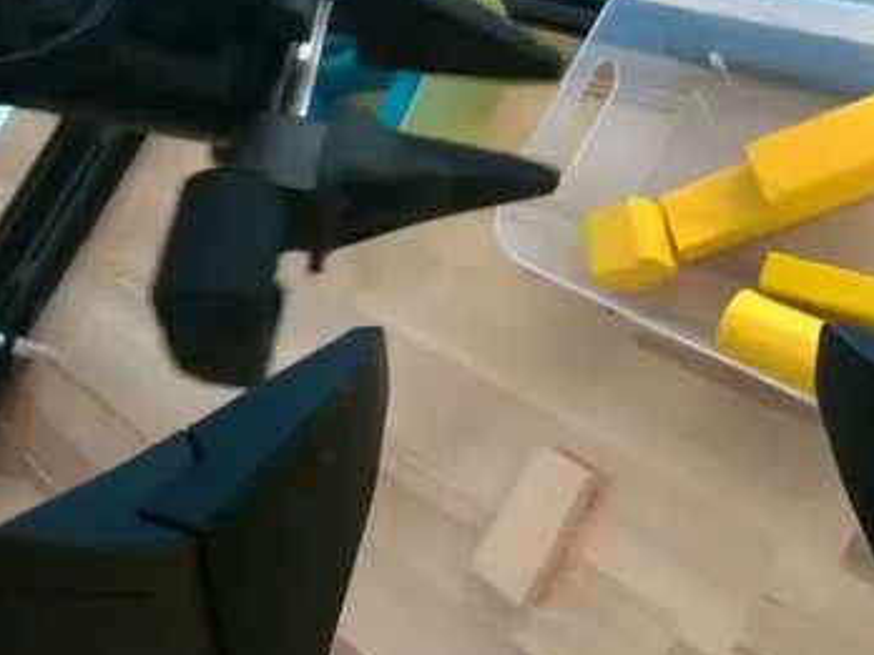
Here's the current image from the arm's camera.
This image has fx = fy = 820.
grip width for the wood block @ (526, 538) - 0.031 m
longest side of the wood block @ (526, 538) - 0.062 m
lens-to-wood block @ (526, 538) distance - 0.343 m
